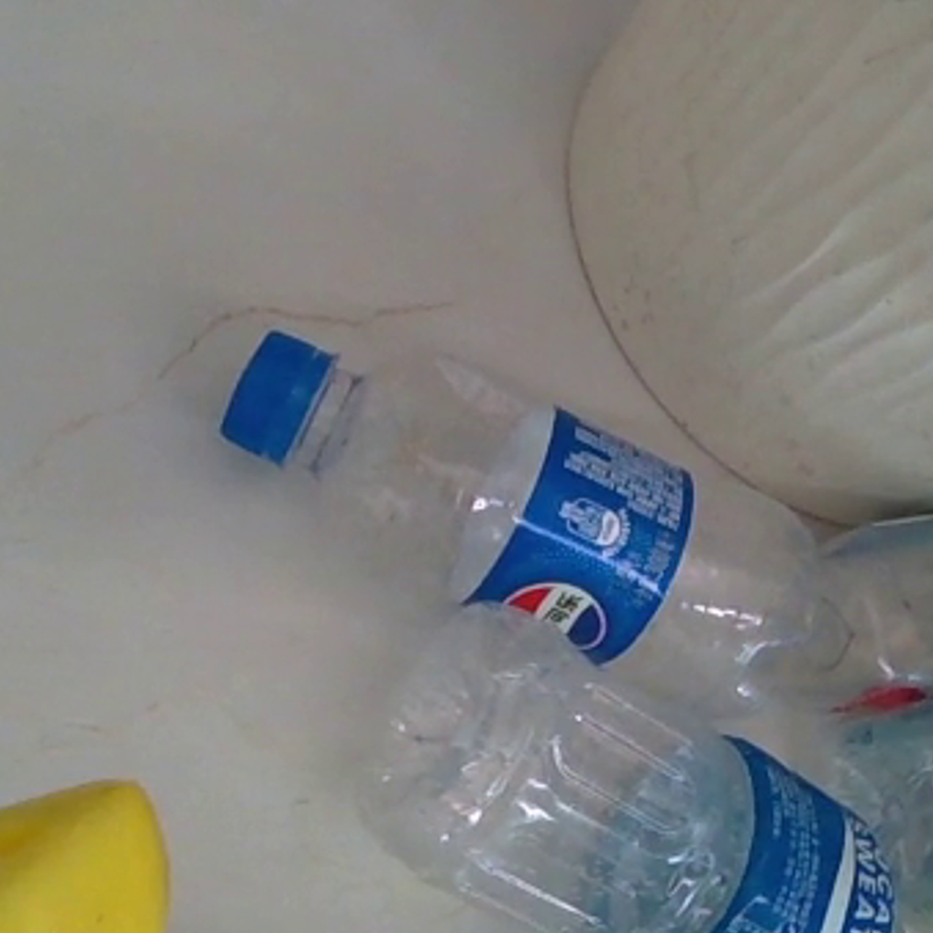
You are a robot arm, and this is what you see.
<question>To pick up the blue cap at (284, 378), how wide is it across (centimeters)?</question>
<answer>1.9 cm</answer>
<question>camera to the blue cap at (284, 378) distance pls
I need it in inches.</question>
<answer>10.1 in</answer>
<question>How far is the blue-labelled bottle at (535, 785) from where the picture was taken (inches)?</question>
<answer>8.9 in</answer>
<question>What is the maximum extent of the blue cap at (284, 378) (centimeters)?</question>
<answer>2.8 cm</answer>
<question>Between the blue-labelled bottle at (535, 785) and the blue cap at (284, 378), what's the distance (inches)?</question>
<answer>4.3 in</answer>
